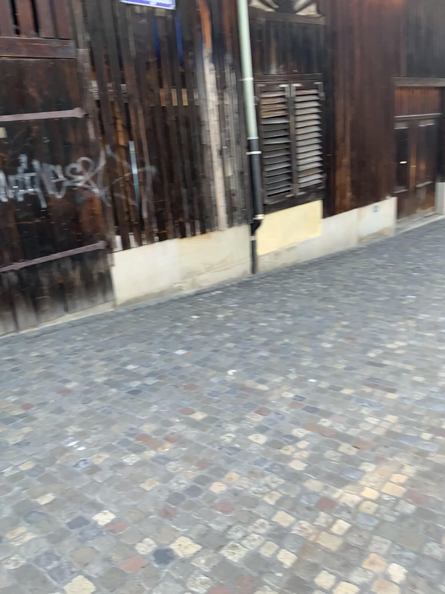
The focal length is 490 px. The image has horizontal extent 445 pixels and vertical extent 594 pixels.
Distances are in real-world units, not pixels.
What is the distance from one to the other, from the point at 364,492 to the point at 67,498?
1.47 metres

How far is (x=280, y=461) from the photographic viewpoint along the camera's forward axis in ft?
8.93

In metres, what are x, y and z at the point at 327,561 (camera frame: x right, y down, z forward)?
(0.42, 1.08, 2.01)

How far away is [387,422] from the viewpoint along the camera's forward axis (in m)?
3.12

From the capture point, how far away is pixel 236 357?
432 cm

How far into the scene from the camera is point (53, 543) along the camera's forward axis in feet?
7.00

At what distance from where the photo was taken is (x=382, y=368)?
398 cm

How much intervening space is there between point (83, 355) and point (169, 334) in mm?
892

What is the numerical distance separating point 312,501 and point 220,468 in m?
0.54

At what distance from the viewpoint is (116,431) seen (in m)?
3.09

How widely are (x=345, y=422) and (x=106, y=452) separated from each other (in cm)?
148

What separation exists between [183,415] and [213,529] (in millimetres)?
1130

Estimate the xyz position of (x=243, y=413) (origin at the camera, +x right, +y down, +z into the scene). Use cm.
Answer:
(13, 79, 330)

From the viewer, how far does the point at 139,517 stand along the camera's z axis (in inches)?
90.2

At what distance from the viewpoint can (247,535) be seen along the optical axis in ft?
7.09

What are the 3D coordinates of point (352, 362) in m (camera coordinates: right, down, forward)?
(1.09, 0.56, 4.16)

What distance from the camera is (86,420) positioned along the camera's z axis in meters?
3.26
